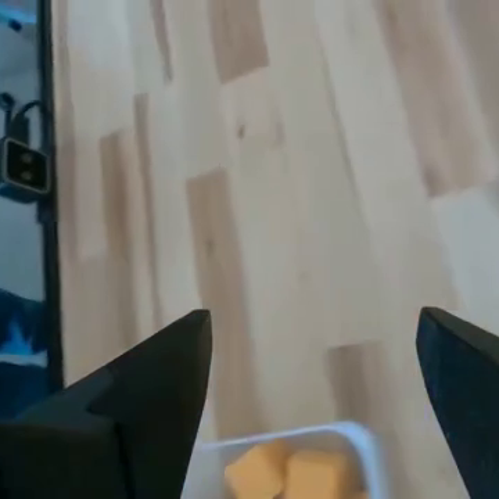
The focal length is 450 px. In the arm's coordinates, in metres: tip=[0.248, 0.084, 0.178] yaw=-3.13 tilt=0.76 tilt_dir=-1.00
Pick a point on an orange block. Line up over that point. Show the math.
Orange block: pixel (255, 473)
Going straight down, the gripper lands at: (427, 357)
Gap right in the picture ≈ -0.096 m
Gap up in the picture ≈ -0.067 m
Picture right, in the arm's axes = (cos(yaw), sin(yaw)) = (cos(-3.13), sin(-3.13)) = (-1.000, -0.012)
Picture up, in the arm's axes = (-sin(yaw), cos(yaw)) = (0.012, -1.000)
Move = gap right × picture right + gap up × picture up = -0.096 × (-1.000, -0.012) + (-0.067) × (0.012, -1.000) = (0.095, 0.068) m
Target = tip + move = (0.248, 0.084) + (0.095, 0.068) = (0.343, 0.152) m
Distance to move = √(0.095² + 0.068²) = 0.117 m
Lined up before the move (within 0.02 m)? 0.117 ≥ 0.02, so no
